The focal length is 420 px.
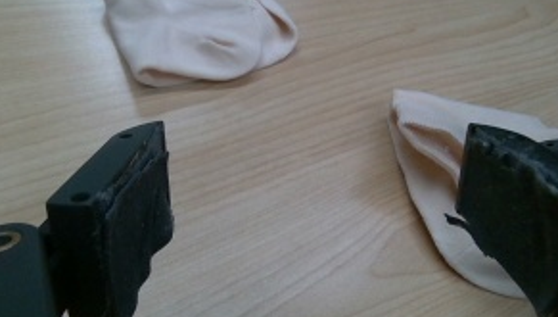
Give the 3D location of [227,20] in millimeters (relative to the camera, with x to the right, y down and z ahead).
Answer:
(-29, -78, 229)

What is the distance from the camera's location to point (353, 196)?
182 mm

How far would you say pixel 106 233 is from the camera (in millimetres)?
62

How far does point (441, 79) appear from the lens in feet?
0.840

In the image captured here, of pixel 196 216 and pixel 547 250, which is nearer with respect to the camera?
pixel 547 250

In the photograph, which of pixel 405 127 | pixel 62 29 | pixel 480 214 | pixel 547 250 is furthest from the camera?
pixel 62 29

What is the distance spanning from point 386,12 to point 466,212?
0.768 feet

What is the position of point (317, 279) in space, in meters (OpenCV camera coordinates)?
(0.014, 0.044, 0.153)

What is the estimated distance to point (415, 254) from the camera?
0.168 meters

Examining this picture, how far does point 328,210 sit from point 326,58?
109 millimetres

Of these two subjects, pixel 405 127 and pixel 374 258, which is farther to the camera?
pixel 405 127

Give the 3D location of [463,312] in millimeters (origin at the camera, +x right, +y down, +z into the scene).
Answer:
(68, 56, 156)

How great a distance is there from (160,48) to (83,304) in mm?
161

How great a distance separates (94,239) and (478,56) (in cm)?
28.7

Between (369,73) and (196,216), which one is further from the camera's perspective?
(369,73)

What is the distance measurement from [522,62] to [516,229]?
25.5cm

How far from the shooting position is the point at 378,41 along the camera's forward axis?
10.68 inches

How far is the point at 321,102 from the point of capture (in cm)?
21.9

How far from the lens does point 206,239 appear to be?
6.09 inches

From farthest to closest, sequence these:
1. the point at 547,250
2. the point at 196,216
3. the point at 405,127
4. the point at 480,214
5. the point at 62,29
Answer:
the point at 62,29 > the point at 405,127 > the point at 196,216 > the point at 480,214 > the point at 547,250

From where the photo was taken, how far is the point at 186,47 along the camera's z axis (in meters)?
0.210

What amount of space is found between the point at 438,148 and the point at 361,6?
150mm

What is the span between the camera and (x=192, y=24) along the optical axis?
0.725 ft
